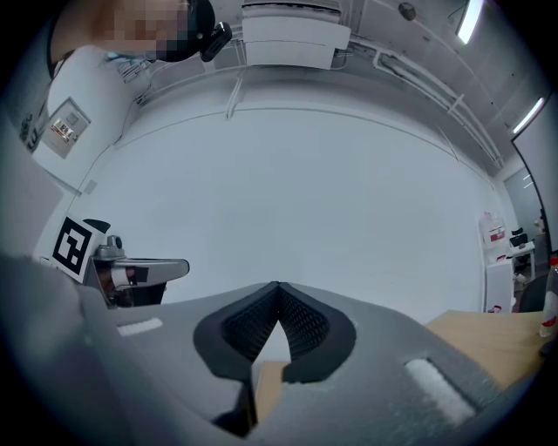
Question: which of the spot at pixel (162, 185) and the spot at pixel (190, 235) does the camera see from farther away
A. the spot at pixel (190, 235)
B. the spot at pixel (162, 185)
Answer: B

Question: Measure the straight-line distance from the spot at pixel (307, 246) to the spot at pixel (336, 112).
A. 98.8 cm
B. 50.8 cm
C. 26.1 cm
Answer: A

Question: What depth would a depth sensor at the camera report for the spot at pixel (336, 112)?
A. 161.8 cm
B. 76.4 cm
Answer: B

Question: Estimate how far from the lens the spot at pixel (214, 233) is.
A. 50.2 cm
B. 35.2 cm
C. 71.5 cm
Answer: A

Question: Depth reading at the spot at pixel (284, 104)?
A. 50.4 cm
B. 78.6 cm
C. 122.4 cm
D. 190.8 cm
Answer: B

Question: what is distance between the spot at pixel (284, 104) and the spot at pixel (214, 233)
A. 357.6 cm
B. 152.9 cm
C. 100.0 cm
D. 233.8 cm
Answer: C

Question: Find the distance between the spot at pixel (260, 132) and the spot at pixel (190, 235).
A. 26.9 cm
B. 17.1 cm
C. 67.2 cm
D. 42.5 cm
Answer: C

